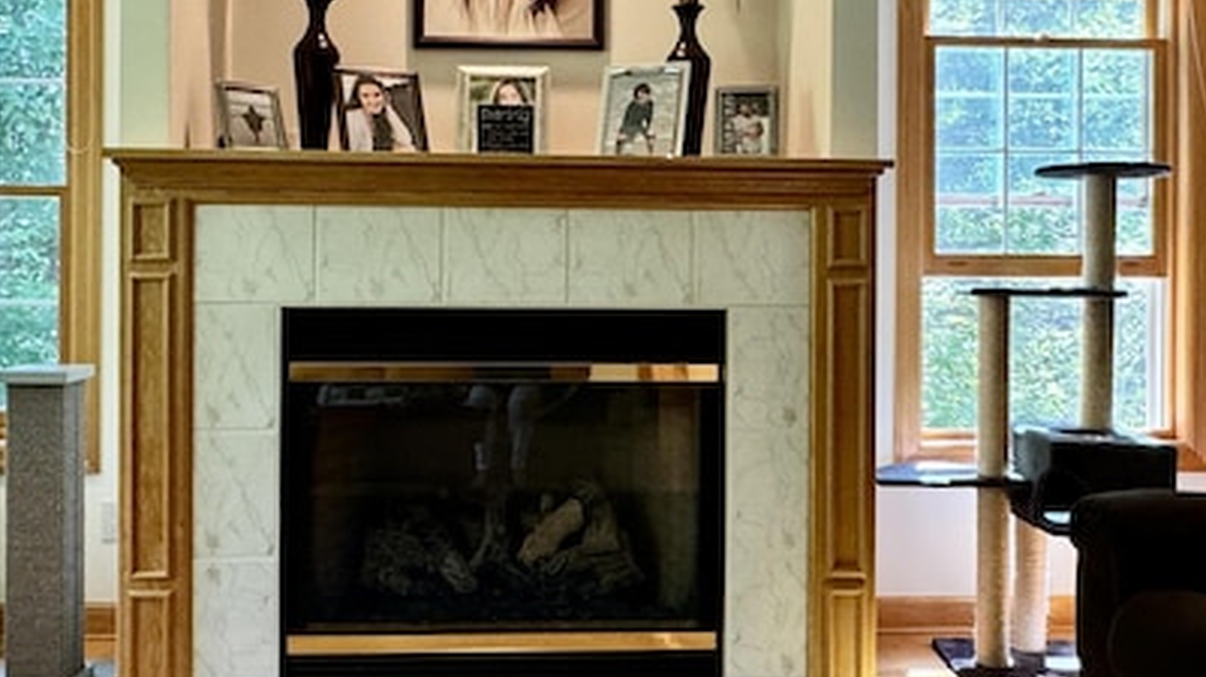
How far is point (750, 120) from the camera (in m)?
2.990
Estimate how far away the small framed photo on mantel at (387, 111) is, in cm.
290.6
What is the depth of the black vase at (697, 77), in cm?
284.2
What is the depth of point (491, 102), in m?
2.988
